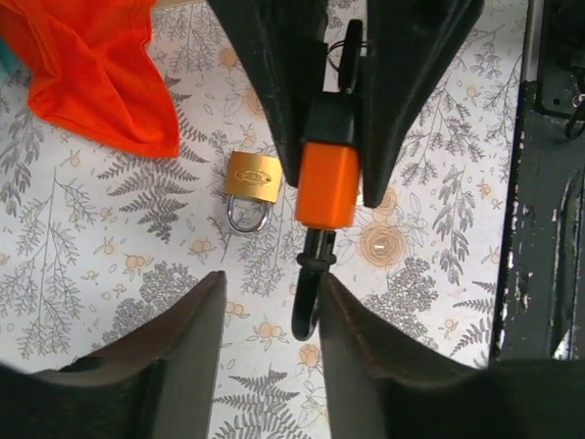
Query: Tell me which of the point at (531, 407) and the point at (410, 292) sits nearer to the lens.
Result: the point at (531, 407)
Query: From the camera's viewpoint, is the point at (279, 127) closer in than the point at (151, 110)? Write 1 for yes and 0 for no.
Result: 1
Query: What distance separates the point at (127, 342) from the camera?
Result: roughly 86 mm
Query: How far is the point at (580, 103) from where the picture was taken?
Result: roughly 420 mm
